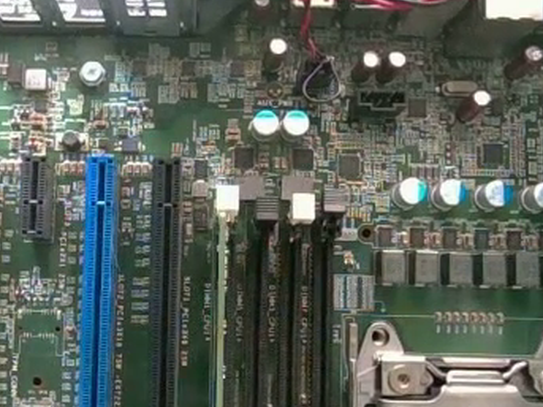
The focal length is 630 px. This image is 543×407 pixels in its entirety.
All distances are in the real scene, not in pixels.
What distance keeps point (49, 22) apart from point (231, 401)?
0.433 feet

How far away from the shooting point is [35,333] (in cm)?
18.6

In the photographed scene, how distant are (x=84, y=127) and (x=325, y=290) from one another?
9.3 cm

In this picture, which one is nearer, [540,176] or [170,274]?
[170,274]

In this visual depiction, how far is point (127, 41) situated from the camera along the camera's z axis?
205mm

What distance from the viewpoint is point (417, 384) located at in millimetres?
193

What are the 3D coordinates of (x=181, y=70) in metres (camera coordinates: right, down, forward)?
(-0.030, -0.043, 0.205)

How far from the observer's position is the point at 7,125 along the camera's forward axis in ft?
0.641

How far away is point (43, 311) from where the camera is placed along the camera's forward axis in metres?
0.187

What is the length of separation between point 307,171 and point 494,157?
0.060 m

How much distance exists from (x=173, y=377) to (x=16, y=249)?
64 millimetres

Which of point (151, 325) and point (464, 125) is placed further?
point (464, 125)

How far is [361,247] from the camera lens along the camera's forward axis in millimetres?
203

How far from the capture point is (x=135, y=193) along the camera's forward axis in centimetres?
19.7

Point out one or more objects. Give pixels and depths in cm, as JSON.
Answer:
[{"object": "motherboard", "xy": [45, 395], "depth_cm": 18.3}]

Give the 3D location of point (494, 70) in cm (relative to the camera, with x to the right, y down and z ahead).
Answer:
(7.1, -4.2, 21.7)

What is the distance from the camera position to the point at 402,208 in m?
0.206
